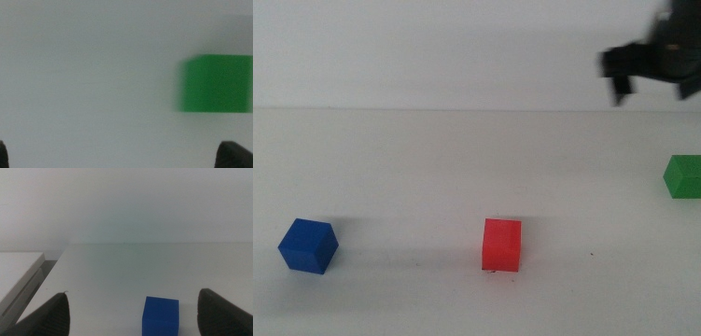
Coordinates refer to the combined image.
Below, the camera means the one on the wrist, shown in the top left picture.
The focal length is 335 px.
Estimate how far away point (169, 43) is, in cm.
33.5
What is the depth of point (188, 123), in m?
0.331
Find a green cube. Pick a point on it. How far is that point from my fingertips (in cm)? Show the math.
Where the fingertips would meet: at (110, 167), depth ≈ 11.9 cm
Green cube: at (220, 84), depth ≈ 28.5 cm
Forward = object depth − fingertip depth = 28.5 − 11.9 = 16.6 cm
Right of the fingertips ≈ 10.1 cm
Down from the fingertips ≈ -2.6 cm
Distance = √(forward² + right² + down²) = √(16.6² + 10.1² + (-2.6)²) = 19.6 cm
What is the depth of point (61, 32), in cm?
32.7
